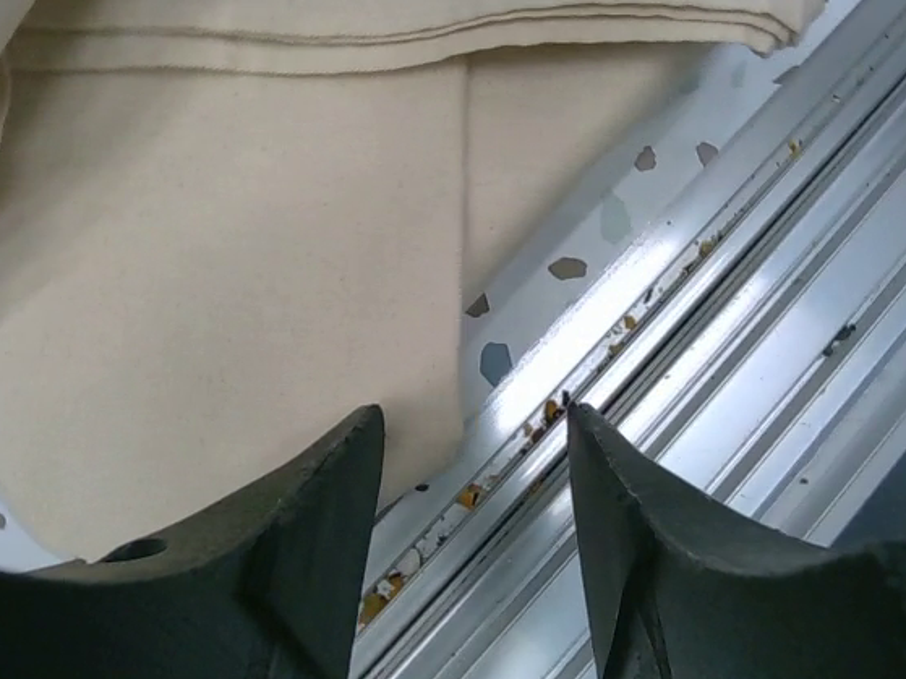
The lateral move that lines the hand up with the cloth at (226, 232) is 6.7 cm to the left.
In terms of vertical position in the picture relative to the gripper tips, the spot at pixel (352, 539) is further down.
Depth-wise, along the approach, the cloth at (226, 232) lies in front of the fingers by 4.6 cm.
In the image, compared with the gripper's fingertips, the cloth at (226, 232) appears higher.
